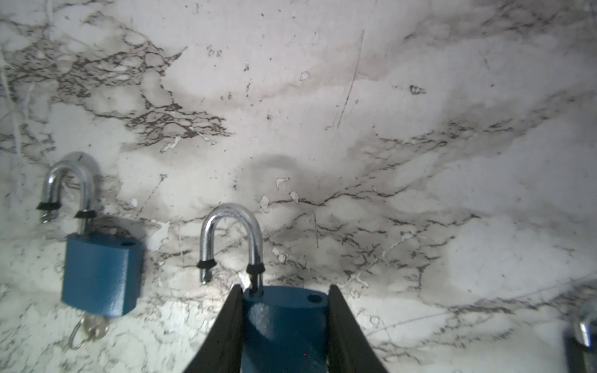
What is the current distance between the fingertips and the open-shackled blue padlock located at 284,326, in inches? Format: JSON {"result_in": 0.6}
